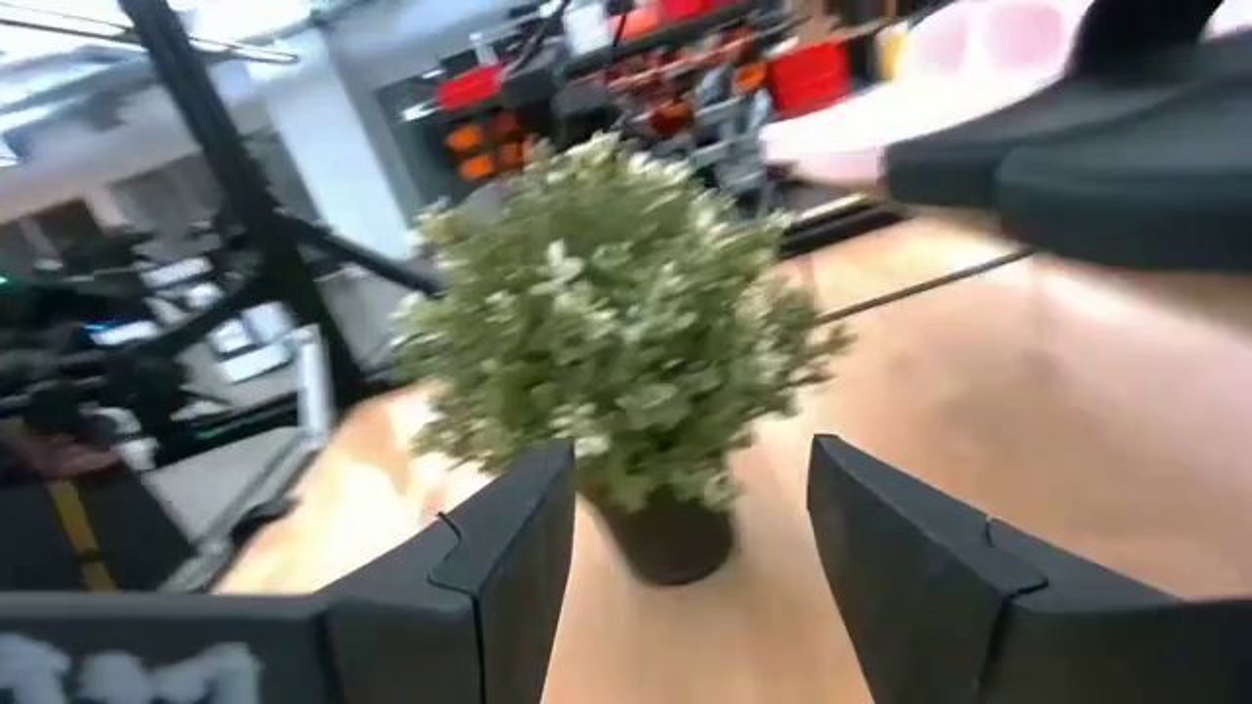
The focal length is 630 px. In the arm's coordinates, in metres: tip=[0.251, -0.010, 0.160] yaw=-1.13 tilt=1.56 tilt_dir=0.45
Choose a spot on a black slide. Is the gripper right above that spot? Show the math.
Black slide: at (1127, 196)
Spot straight below the gripper: below the picture
Gap right in the picture ~ 0.133 m
Gap up in the picture ~ 0.085 m
Picture right, in the arm's axes = (cos(yaw), sin(yaw)) = (cos(-1.13), sin(-1.13)) = (0.427, -0.904)
Picture up, in the arm's axes = (-sin(yaw), cos(yaw)) = (0.904, 0.427)
Move = gap right * picture right + gap up * picture up = 0.133 * (0.427, -0.904) + 0.085 * (0.904, 0.427) = (0.134, -0.084) m
Target = tip + move = (0.251, -0.010) + (0.134, -0.084) = (0.385, -0.094) m
Distance to move = sqrt(0.134**2 + (-0.084)**2) = 0.158 m
Lined up (within 0.02 m)? 0.158 >= 0.02, so no
